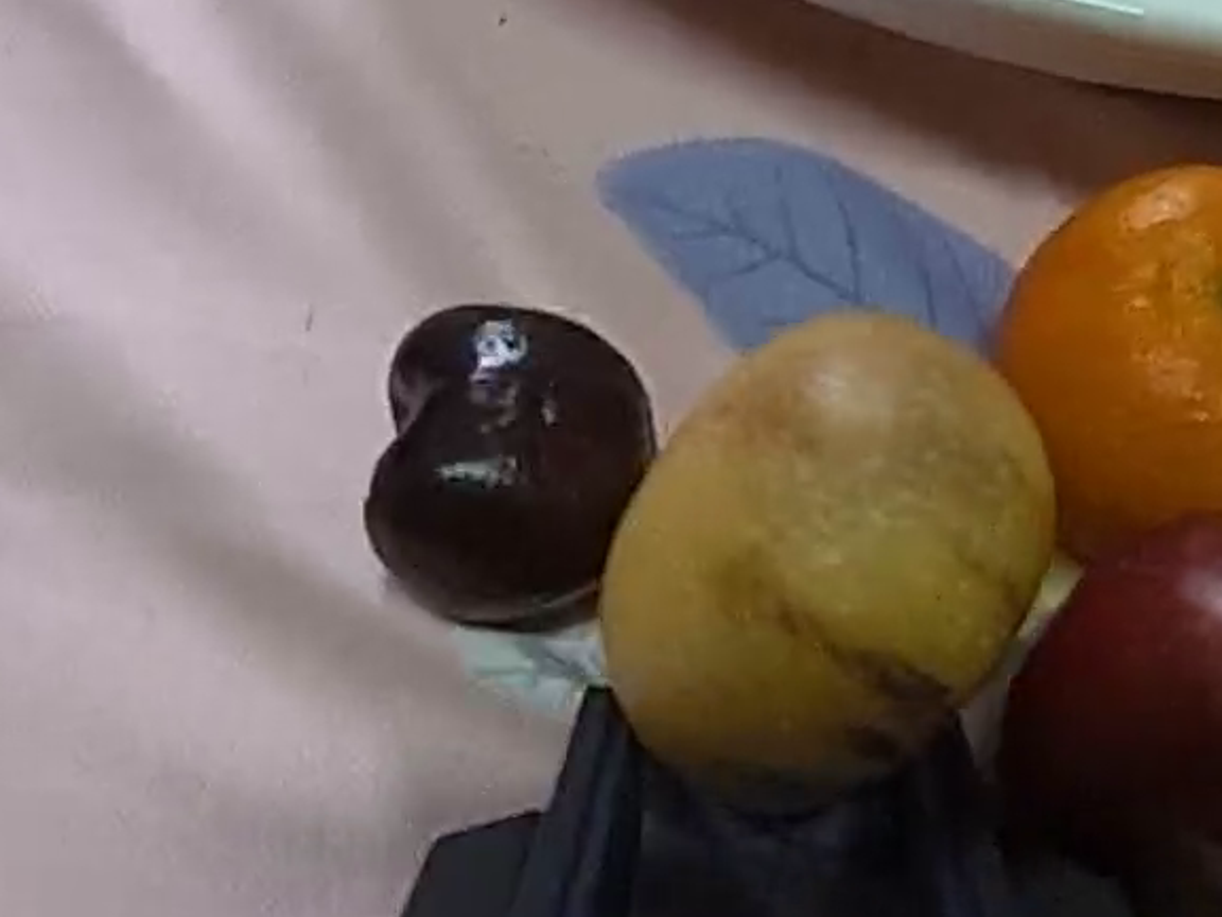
Moving a pointer leftward across the image, is the dark heart-shaped fruit located at (508, 459) reached after the dark red plum? -> yes
To get the yellow-brown round fruit located at (826, 559) sliding toward the dark red plum, which side of it do I hit, left or right, camera view? -> left
Reading this photo right to left, which comes first, the dark heart-shaped fruit located at (508, 459) or the yellow-brown round fruit located at (826, 559)? -> the yellow-brown round fruit
In a top-to-bottom list of what's in the photo, would the yellow-brown round fruit located at (826, 559) be placed ahead of the dark red plum? -> yes
